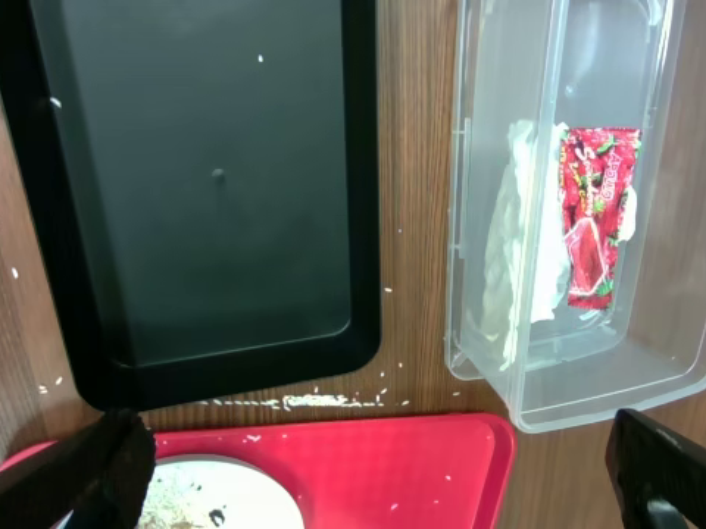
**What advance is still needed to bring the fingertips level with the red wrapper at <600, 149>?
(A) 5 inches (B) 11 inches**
(B)

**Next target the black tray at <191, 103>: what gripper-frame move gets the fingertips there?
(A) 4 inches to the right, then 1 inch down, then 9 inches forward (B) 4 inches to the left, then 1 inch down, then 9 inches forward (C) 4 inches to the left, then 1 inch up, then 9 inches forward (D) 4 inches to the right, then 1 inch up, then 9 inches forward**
(C)

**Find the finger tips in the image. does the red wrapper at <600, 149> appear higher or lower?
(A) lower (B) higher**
(B)

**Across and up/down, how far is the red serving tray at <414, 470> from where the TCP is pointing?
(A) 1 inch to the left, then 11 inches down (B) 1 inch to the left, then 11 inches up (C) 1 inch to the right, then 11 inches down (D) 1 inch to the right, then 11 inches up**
(C)

